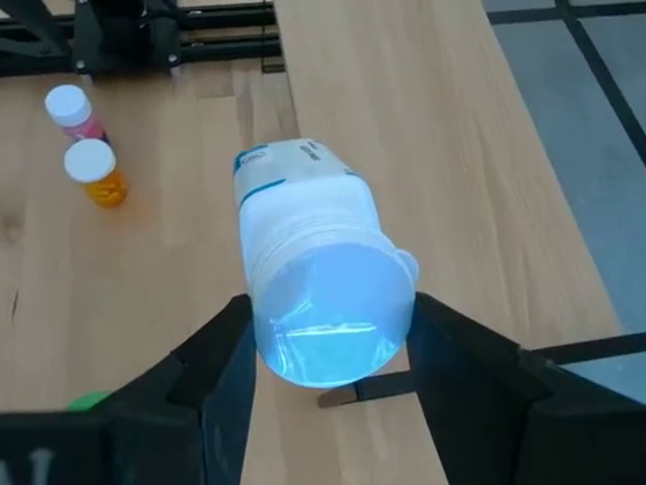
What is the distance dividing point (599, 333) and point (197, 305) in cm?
33.0

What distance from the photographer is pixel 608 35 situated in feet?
5.496

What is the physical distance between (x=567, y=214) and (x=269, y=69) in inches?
15.02

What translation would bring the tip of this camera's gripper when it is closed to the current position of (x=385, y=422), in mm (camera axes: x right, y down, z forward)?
(54, 148, 294)

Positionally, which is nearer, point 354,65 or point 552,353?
point 552,353

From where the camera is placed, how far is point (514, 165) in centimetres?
34.2

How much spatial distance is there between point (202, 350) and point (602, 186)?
1626 mm

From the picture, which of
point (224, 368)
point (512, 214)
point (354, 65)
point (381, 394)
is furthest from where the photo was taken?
point (354, 65)

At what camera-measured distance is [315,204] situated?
10.6 centimetres

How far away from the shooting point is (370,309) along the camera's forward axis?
0.092 meters

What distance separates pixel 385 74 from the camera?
1.207 ft

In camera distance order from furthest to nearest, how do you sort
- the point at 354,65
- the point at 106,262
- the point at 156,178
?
the point at 156,178 > the point at 106,262 > the point at 354,65

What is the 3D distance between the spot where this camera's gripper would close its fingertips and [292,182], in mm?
36

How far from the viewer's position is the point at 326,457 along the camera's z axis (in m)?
0.386

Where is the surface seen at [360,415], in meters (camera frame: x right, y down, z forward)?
(0.033, 0.159, 0.403)

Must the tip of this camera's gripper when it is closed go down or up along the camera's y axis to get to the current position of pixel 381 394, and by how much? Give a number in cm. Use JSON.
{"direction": "down", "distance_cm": 6.4}

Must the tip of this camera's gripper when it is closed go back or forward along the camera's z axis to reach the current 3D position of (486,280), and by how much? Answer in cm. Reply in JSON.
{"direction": "forward", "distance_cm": 19.0}

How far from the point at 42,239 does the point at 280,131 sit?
0.934 ft

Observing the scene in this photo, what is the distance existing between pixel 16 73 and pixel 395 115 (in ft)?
1.511

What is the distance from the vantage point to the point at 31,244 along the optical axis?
423 mm

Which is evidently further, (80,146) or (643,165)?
(643,165)

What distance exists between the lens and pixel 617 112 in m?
1.533

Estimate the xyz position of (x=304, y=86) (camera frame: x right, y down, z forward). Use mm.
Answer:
(-16, -128, 355)

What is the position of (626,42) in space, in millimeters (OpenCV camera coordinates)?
(1127, -745, 1671)

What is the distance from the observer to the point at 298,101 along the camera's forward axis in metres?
0.349

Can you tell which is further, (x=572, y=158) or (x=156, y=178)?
(x=572, y=158)
